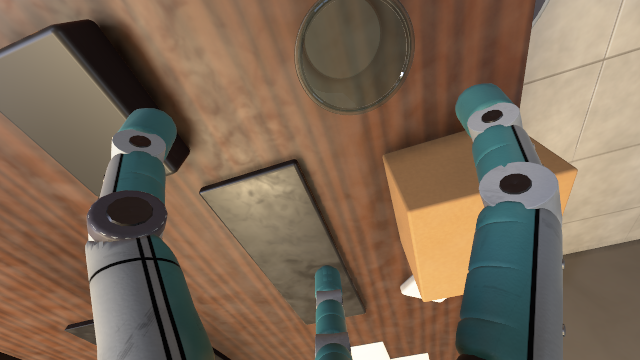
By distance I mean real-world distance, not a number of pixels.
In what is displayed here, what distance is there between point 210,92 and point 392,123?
0.250 m

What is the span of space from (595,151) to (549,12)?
94.5cm

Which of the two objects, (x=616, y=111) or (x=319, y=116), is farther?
(x=616, y=111)

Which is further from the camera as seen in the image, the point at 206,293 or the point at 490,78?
the point at 206,293

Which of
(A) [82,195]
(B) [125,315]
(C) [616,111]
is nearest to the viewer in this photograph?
(B) [125,315]

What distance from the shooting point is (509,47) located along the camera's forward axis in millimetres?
316

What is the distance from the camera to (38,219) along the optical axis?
17.91 inches

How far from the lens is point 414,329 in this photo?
782 mm

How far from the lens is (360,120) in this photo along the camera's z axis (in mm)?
366

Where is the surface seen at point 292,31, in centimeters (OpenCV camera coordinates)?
(-3.2, -17.0, 29.7)

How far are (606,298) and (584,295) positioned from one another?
0.114m

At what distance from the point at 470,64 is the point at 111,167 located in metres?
0.383

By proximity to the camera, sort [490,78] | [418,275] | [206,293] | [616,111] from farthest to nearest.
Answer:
[616,111]
[206,293]
[418,275]
[490,78]

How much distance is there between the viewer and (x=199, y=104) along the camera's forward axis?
0.343 metres

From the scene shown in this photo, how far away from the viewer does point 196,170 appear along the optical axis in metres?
0.406

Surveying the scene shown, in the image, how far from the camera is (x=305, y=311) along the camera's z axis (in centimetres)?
65.3

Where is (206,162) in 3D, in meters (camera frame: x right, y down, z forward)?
(-0.175, -0.027, 0.398)

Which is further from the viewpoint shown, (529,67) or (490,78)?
(529,67)

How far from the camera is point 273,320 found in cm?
71.3

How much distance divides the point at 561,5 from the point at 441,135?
1241mm

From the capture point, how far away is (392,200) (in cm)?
44.4

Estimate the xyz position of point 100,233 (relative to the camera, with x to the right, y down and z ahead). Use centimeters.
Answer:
(-4.6, 1.1, 5.4)

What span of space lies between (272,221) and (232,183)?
100 mm
